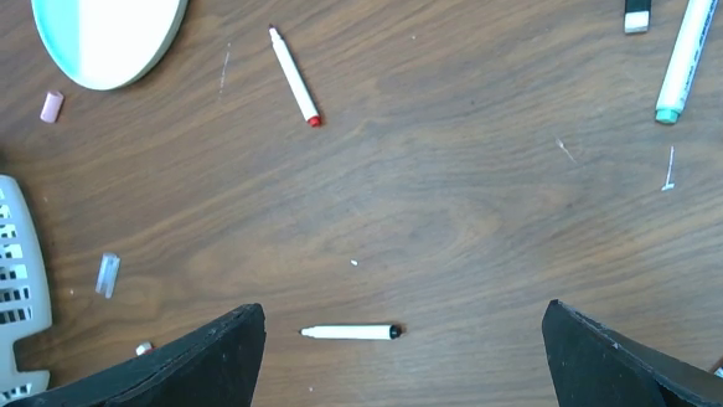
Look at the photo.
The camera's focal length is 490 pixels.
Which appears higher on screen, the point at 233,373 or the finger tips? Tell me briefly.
In the camera image, the finger tips appear higher than the point at 233,373.
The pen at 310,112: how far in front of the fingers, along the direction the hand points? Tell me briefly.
I'd say 22.5 cm.
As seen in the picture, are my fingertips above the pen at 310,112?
No.
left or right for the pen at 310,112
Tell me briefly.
Looks like left.
